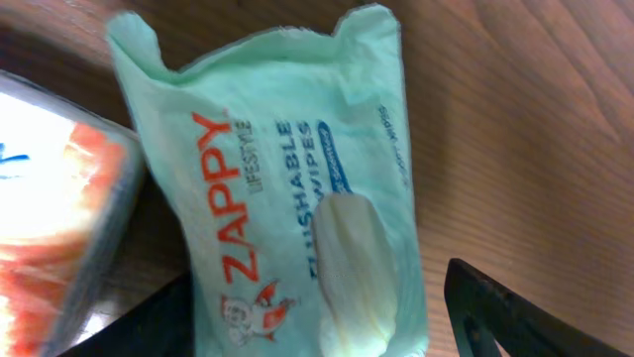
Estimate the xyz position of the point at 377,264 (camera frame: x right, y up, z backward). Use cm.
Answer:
(1.3, -1.8, -6.7)

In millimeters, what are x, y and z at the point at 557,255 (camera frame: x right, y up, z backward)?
(122, -39, -160)

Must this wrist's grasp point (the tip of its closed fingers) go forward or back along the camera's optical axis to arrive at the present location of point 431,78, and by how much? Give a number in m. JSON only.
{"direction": "forward", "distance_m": 0.020}

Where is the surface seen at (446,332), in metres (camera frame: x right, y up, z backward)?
(0.057, -0.068, -0.139)

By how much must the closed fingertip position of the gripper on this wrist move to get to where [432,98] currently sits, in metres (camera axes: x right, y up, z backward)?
(0.043, 0.063, -0.022)

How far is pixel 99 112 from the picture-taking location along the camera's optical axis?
0.079 meters

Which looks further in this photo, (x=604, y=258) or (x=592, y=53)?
(x=604, y=258)

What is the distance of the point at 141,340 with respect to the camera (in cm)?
6.2

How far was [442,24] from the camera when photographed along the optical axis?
113 mm

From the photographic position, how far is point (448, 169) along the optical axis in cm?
12.5

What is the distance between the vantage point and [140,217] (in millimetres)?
86

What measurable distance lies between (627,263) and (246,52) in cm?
24.2

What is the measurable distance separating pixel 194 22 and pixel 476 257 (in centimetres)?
13.8

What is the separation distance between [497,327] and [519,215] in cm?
8.9

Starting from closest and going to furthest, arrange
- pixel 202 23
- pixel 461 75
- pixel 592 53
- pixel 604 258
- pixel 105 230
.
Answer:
pixel 105 230 → pixel 202 23 → pixel 461 75 → pixel 592 53 → pixel 604 258

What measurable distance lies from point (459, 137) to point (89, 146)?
11.8 cm

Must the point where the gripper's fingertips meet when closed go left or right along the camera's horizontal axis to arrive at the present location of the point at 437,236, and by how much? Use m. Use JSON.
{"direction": "right", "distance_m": 0.049}

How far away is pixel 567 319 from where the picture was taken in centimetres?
17.2

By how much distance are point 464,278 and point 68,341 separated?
95mm

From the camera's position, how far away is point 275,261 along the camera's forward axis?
0.062 meters

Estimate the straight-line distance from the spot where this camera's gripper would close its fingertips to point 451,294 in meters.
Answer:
0.041

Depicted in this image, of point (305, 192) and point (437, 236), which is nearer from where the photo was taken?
point (305, 192)

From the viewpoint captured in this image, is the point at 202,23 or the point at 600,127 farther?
the point at 600,127

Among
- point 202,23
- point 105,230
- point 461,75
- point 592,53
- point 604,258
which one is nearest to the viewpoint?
point 105,230

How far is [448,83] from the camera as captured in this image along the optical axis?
0.118 m

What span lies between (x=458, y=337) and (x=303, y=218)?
64 mm

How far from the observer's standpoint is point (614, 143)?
0.538 feet
